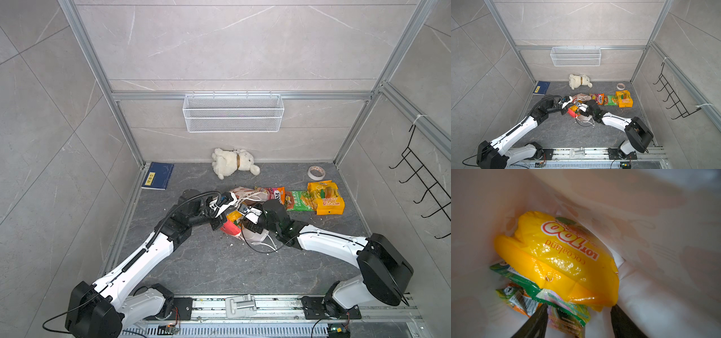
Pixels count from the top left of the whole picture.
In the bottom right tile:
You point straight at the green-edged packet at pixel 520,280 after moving 7 cm left and 1 cm up.
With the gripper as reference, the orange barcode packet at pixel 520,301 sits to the left.
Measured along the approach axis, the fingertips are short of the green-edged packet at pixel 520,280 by 2 cm.
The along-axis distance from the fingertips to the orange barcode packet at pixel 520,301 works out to 2 cm.
